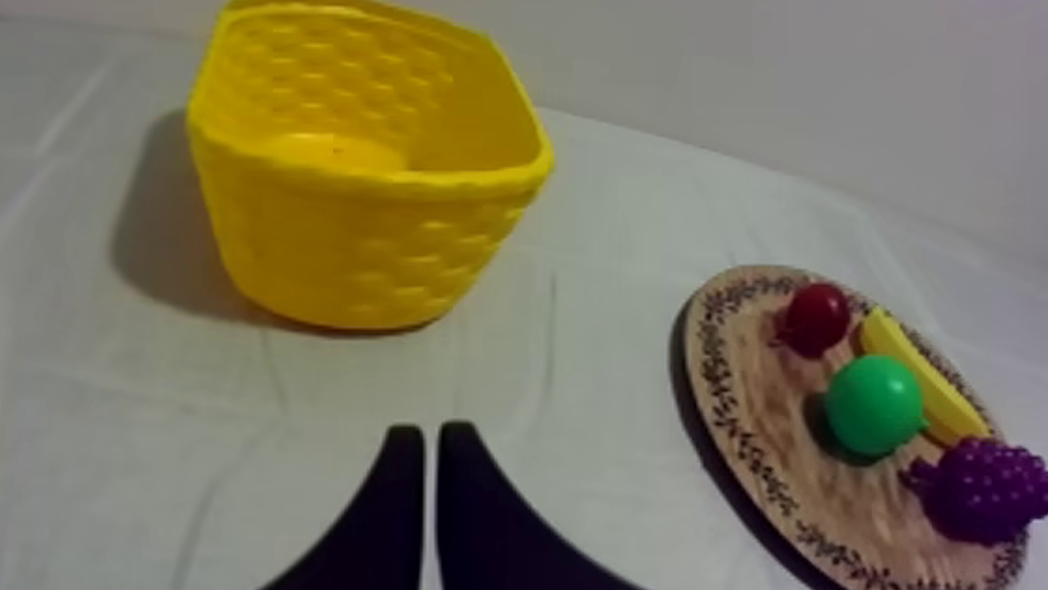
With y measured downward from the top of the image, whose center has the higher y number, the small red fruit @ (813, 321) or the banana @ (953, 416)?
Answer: the banana
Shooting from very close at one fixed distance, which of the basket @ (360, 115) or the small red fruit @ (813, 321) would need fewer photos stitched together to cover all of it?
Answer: the small red fruit
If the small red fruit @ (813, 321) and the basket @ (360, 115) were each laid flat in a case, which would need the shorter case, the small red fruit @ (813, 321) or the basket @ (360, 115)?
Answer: the small red fruit
